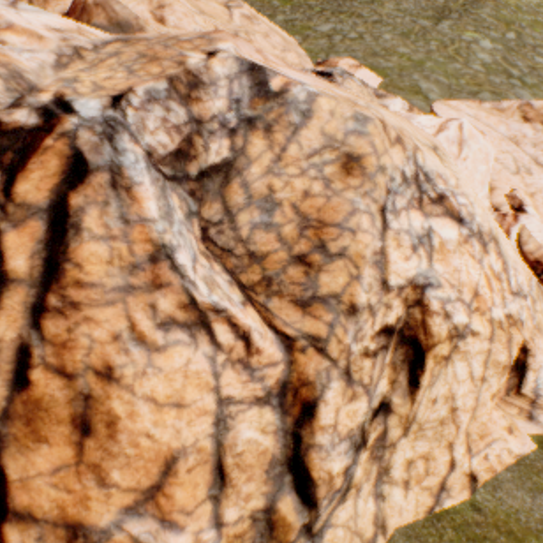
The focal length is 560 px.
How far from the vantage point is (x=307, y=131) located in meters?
9.13

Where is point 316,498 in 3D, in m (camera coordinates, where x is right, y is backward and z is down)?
(0.63, -8.28, 3.27)

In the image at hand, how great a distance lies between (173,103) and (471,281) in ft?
19.2

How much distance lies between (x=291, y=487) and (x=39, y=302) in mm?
4424

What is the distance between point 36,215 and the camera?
25.1 ft

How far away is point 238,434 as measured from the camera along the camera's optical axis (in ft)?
26.2

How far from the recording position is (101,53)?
9674mm

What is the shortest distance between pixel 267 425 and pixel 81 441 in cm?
252

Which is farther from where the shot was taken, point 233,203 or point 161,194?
point 233,203

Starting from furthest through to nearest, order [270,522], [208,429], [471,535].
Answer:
1. [471,535]
2. [270,522]
3. [208,429]

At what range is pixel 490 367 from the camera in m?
10.5

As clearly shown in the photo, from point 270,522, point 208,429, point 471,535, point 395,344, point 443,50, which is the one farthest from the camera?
point 443,50

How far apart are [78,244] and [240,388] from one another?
2.97m

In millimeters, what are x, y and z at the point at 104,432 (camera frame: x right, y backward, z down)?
(-2224, -7439, 2128)

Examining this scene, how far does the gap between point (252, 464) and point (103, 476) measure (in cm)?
206

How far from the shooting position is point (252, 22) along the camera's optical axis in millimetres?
24984

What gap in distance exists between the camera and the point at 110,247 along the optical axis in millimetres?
7452

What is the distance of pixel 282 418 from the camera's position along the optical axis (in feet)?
26.5

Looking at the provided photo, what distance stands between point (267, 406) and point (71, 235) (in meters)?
3.59

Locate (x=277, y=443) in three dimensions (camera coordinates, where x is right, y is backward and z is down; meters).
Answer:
(0.06, -8.11, 2.44)

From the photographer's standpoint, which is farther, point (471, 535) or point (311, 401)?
point (471, 535)

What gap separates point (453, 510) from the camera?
34.2ft

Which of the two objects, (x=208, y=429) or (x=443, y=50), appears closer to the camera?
(x=208, y=429)
